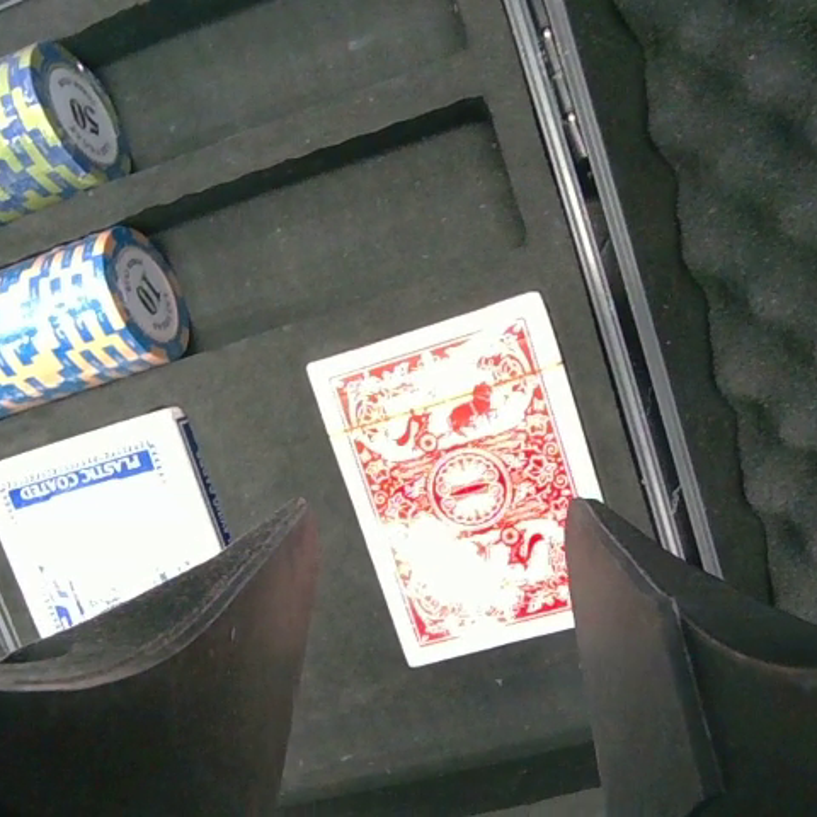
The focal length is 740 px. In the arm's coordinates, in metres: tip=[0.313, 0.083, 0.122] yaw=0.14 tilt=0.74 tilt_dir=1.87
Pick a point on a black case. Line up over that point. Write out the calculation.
Black case: at (402, 171)
Spot straight below the gripper: (468, 461)
Error right in the picture: about -0.021 m
Error up in the picture: about 0.080 m
Picture right, in the arm's axes = (cos(yaw), sin(yaw)) = (cos(0.14), sin(0.14)) = (0.990, 0.140)
Picture up, in the arm's axes = (-sin(yaw), cos(yaw)) = (-0.140, 0.990)
Move = error right * picture right + error up * picture up = -0.021 * (0.990, 0.140) + 0.080 * (-0.140, 0.990) = (-0.032, 0.076) m
Target = tip + move = (0.313, 0.083) + (-0.032, 0.076) = (0.281, 0.159) m
Length of the move = sqrt((-0.032)^2 + 0.076^2) = 0.082 m
Lined up before moving (within 0.02 m)? 0.082 >= 0.02, so no
